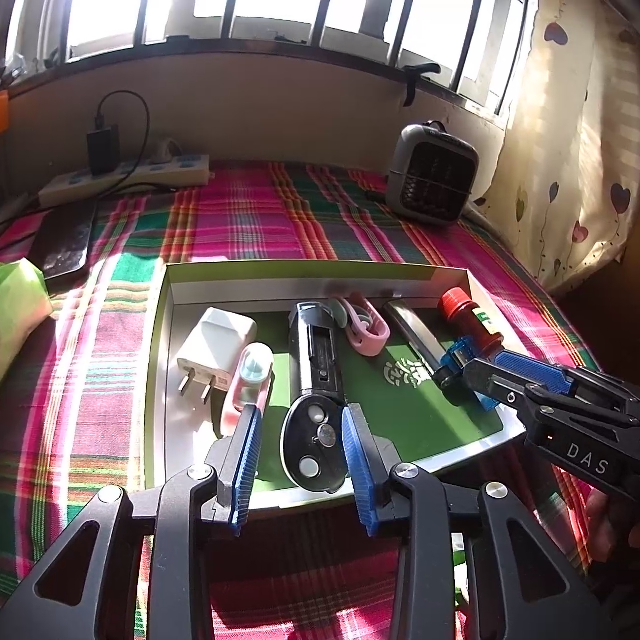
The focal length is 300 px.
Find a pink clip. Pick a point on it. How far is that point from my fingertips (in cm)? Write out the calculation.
Where the fingertips would meet: pixel (298, 414), depth ≈ 13.1 cm
Pink clip: pixel (369, 336), depth ≈ 18.1 cm
Ahead = object depth − fingertip depth = 18.1 − 13.1 = 5.0 cm
Right of the fingertips ≈ 4.3 cm
Down from the fingertips ≈ -3.4 cm
Distance = √(ahead² + right² + down²) = √(5.0² + 4.3² + (-3.4)²) = 7.4 cm
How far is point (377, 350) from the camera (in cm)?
19.0
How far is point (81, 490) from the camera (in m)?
0.108
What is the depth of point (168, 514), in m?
0.060
